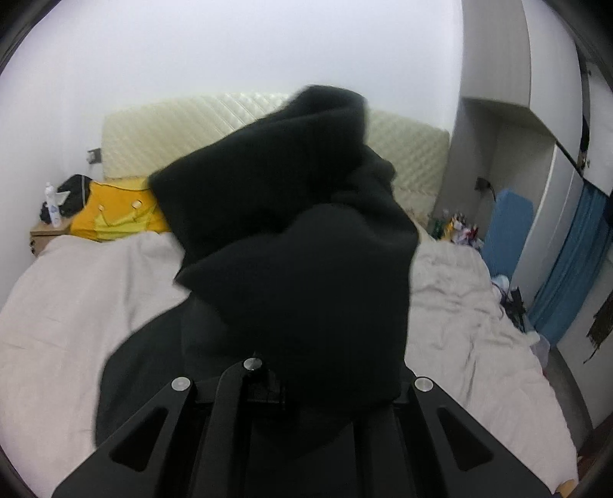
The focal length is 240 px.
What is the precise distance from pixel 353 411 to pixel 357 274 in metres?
0.050

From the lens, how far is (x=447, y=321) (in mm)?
513

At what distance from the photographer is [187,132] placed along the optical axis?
805mm

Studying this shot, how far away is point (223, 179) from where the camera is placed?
0.309 ft

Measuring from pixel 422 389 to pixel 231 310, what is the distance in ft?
0.250

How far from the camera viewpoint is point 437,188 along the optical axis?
102.8cm

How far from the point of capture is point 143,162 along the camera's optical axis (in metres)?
0.826

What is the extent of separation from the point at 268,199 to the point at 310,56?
41.18 inches

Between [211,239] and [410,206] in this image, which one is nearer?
[211,239]

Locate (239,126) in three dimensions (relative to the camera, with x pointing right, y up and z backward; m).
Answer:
(-0.259, 0.528, -0.835)

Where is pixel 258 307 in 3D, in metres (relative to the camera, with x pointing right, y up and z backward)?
(-0.016, -0.019, -0.083)

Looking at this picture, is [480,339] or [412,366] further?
[480,339]

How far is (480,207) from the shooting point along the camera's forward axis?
3.659 feet

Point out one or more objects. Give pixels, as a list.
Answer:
- sleeve fabric [307,238]

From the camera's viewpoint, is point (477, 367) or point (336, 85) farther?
point (336, 85)

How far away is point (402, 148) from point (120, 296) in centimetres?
114.6

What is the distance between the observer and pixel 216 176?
9.4 cm

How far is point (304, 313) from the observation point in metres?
0.081
